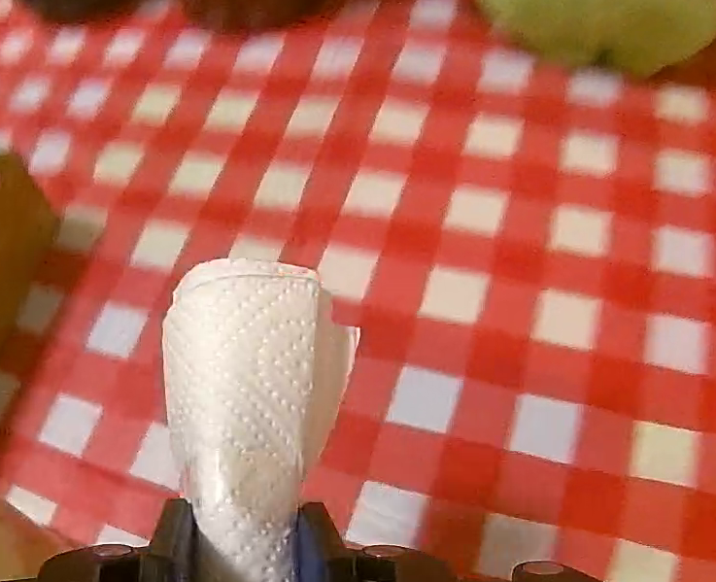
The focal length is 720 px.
> Compute the depth of the surface at x=369, y=69 in camera coordinates. Use metres. Return JSON.
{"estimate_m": 0.445}
> Which is farther from the spot the photo was taken from, the surface at x=372, y=83 or the surface at x=366, y=261? Return JSON.
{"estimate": "surface at x=372, y=83"}
> Looking at this photo, would you say the surface at x=698, y=506 is nearer to the camera than the surface at x=333, y=554? Return JSON.
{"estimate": false}
> please estimate depth for the surface at x=551, y=45
Use metres. Return JSON.
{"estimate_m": 0.412}
> camera to the surface at x=231, y=214 distance pls
Use metres. Return JSON.
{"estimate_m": 0.394}
